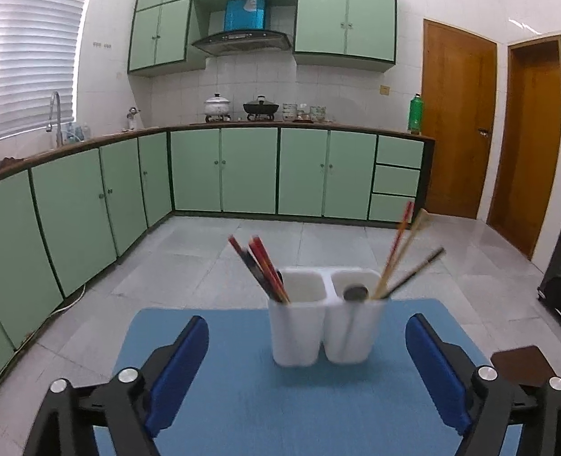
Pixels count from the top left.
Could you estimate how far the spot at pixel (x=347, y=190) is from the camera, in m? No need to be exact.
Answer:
2.06 metres.
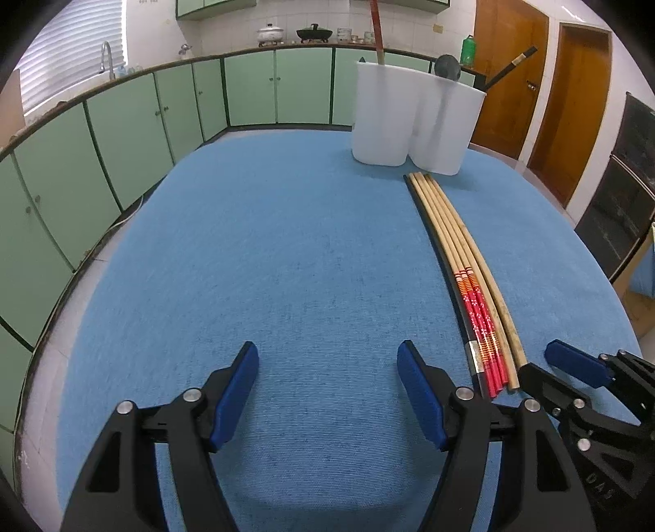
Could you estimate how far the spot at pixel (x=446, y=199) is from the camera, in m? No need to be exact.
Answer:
0.22 metres.
